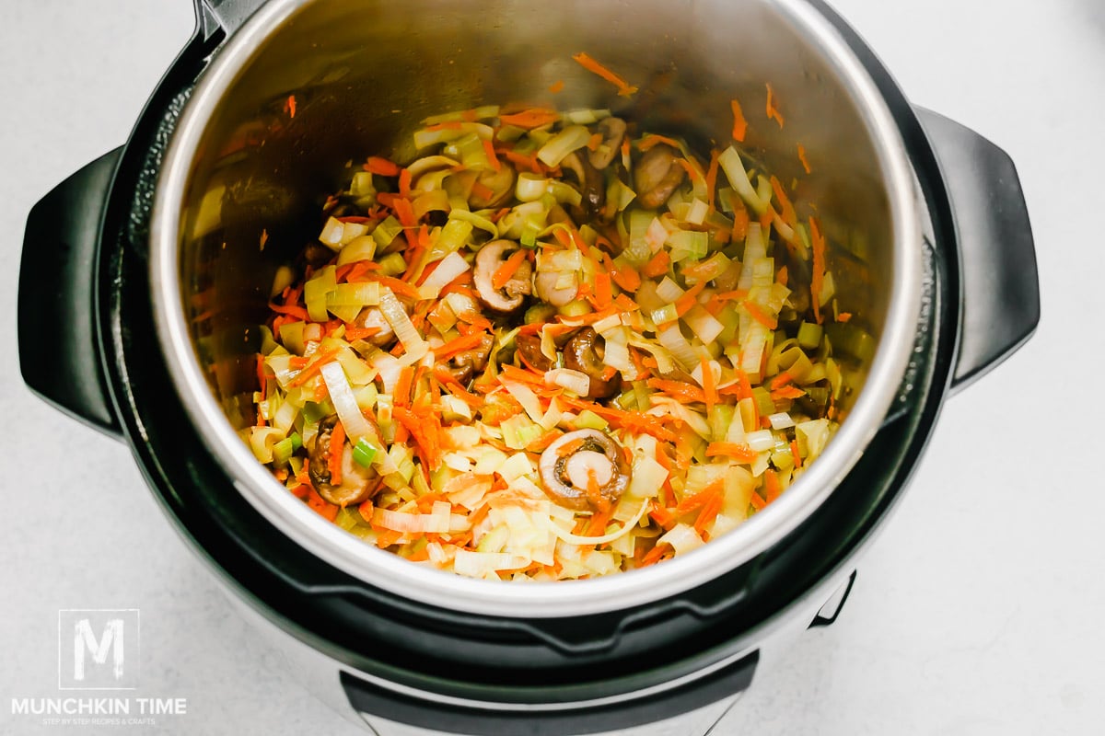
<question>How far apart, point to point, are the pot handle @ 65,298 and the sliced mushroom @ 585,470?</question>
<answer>189 millimeters.</answer>
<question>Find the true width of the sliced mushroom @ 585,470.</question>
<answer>33 millimeters.</answer>
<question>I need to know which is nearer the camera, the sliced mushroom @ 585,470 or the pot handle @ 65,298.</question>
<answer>The pot handle.</answer>
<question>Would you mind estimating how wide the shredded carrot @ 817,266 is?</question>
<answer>4 millimeters.</answer>
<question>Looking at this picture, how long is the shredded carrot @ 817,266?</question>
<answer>39 millimeters.</answer>
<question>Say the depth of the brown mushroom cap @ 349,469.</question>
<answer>463 millimeters.</answer>
